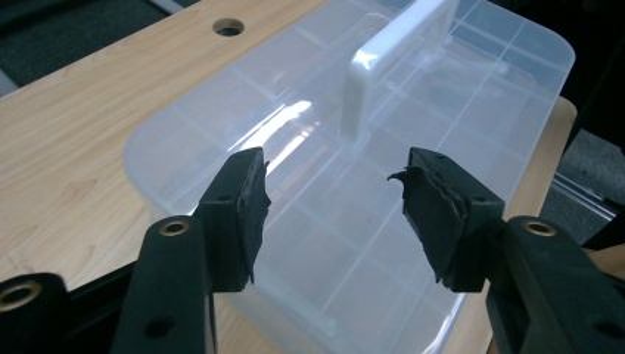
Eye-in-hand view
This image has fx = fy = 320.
How far into the scene is the point at (x=72, y=316), counting from the camera?
A: 3.8 centimetres
B: 2.3 centimetres
C: 6.3 centimetres
D: 10.4 centimetres
C: 6.3 centimetres
How far does the camera sit from the point at (x=522, y=198)?
A: 309.3 centimetres
B: 39.3 centimetres
C: 155.4 centimetres
D: 78.1 centimetres
B: 39.3 centimetres
Along the viewing direction, how far away is the point at (x=49, y=298)?
A: 3.8 centimetres
B: 5.6 centimetres
B: 5.6 centimetres
How far back from the lens is the point at (x=243, y=309)?
A: 28.8 centimetres
B: 10.2 centimetres
C: 17.2 centimetres
D: 48.4 centimetres
A: 28.8 centimetres
When you look at this photo, can you tell me which of the two, the point at (x=478, y=191) or the point at (x=610, y=198), is positioned farther away from the camera that took it?
A: the point at (x=610, y=198)
B: the point at (x=478, y=191)
A: the point at (x=610, y=198)
